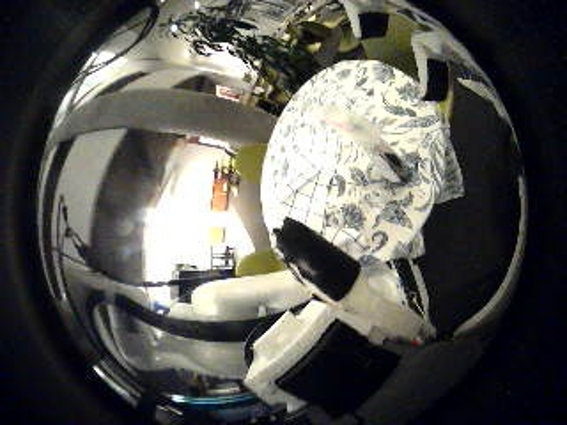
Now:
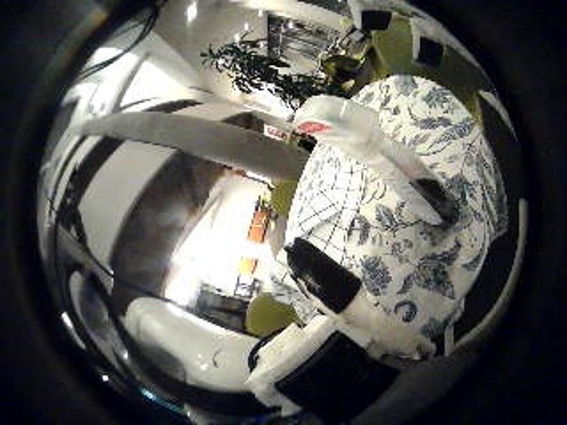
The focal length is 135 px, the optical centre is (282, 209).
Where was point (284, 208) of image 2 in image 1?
[254, 172]
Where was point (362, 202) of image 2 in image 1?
[338, 164]
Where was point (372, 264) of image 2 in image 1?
[350, 209]
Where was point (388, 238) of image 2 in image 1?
[361, 190]
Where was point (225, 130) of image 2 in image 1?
[180, 95]
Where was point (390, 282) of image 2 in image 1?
[366, 221]
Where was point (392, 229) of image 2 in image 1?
[363, 184]
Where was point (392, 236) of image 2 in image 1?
[364, 189]
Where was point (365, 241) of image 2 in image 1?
[343, 193]
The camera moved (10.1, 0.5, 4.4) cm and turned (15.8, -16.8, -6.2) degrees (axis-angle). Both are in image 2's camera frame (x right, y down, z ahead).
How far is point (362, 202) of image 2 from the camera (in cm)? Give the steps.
In image 1: (338, 164)
Lens distortion: too large to triangulate
Depth ≈ 31.4 cm
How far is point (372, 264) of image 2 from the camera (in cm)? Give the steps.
In image 1: (350, 209)
Lens distortion: too large to triangulate
Depth ≈ 22.7 cm
